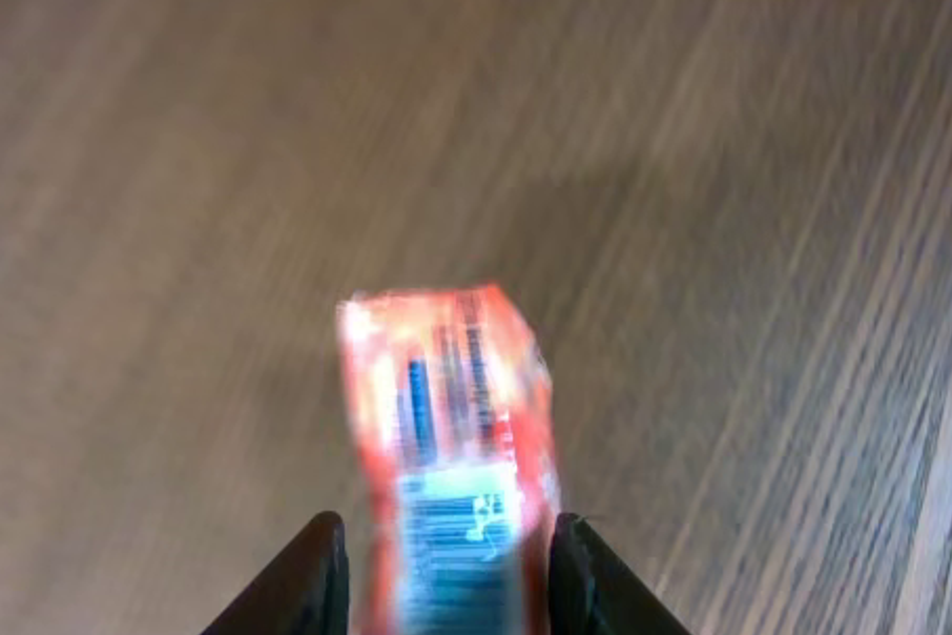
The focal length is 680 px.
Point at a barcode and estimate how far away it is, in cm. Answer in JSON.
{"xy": [461, 612], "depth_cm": 8.3}
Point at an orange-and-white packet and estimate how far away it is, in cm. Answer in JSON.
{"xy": [442, 362], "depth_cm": 8.9}
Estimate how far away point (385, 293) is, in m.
0.164
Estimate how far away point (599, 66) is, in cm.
17.1
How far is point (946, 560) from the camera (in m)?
0.124
